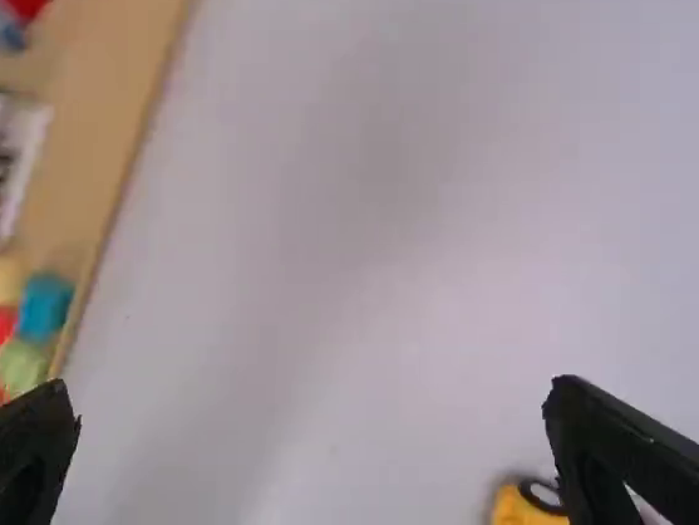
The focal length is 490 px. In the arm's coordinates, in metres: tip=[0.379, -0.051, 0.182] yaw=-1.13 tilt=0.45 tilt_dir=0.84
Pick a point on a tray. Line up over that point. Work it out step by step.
Tray: at (129, 54)
Going straight down, the gripper lands at: (375, 269)
Error right in the image ≈ -0.158 m
Error up in the image ≈ 0.139 m
Image right, in the arm's axes = (cos(yaw), sin(yaw)) = (cos(-1.13), sin(-1.13)) = (0.427, -0.904)
Image up, in the arm's axes = (-sin(yaw), cos(yaw)) = (0.904, 0.427)
Move = error right * image right + error up * image up = -0.158 * (0.427, -0.904) + 0.139 * (0.904, 0.427) = (0.058, 0.202) m
Target = tip + move = (0.379, -0.051) + (0.058, 0.202) = (0.437, 0.151) m
Distance to move = sqrt(0.058^2 + 0.202^2) = 0.210 m
Lined up already (within 0.02 m)? 0.210 >= 0.02, so no
